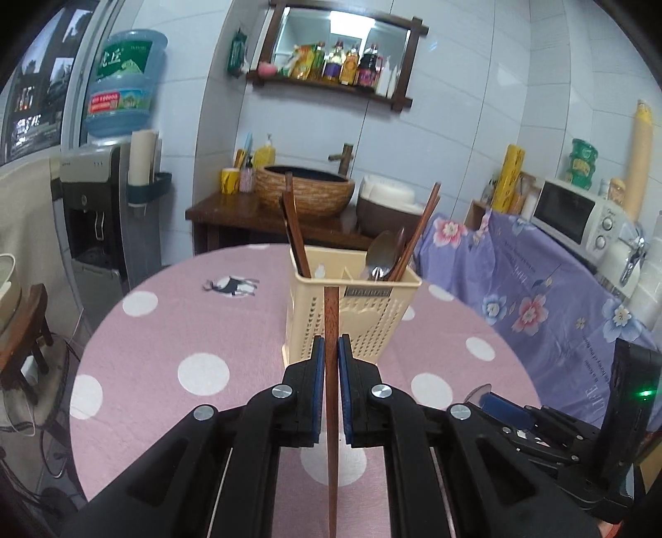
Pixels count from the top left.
point (219, 147) or point (268, 143) nearer to camera
Point (219, 147)
Estimate the true distance between point (377, 437) and point (384, 222).
About 76.8 centimeters
Guess how far point (377, 437) is from the lens.
About 6.5 centimeters
What's the camera depth reading for point (174, 160)?
About 72.1 centimeters
Depth comparison between point (384, 222) and point (439, 428): which is farther?
Point (384, 222)
How far back from the lens is point (308, 326)?
About 26.8 centimeters
how far is it point (219, 147) to point (174, 160)
About 23.3 centimeters
In three-dimensional space, how far apart are point (268, 143) and point (308, 326)?
About 104.7 centimeters
